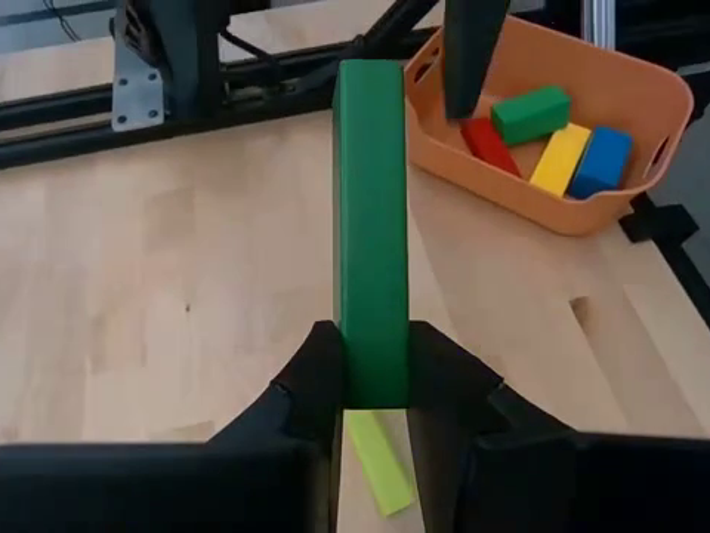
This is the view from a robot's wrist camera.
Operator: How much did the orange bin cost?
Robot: I can't tell the bin's price from the photo.
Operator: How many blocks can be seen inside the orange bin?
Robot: Four
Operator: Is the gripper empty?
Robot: No
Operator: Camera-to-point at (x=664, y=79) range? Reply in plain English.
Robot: 15.7 in or so.
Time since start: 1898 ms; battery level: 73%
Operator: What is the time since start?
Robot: 1898 ms
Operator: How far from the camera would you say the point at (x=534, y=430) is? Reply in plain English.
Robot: It's about 2.5 in away.
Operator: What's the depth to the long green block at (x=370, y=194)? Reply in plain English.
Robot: About 4.1 in.
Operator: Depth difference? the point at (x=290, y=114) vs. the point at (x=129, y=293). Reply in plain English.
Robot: I'd say 4.0 in.
